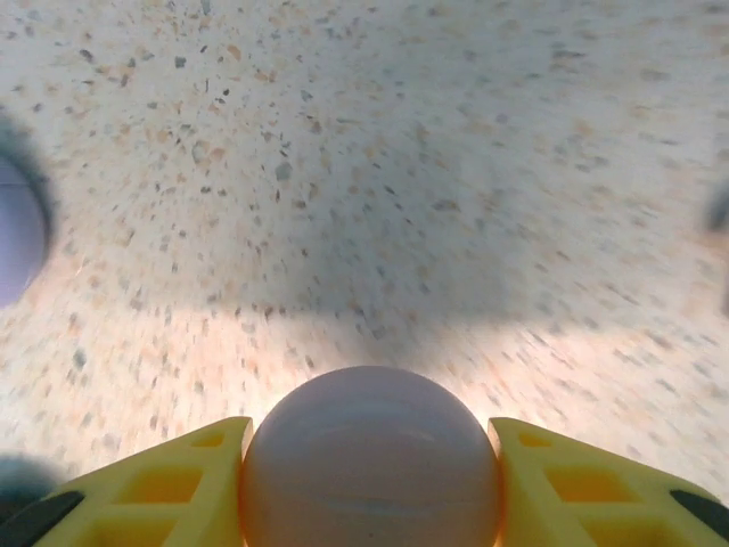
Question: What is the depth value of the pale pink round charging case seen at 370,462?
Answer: Roughly 7 cm from the viewpoint.

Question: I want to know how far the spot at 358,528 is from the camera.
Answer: Maybe 7 cm.

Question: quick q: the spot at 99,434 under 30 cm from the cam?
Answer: yes

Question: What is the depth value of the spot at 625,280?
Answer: That's 12 cm.

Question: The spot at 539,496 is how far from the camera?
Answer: The spot at 539,496 sits about 6 cm away.

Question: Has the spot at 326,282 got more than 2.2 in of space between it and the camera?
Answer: yes

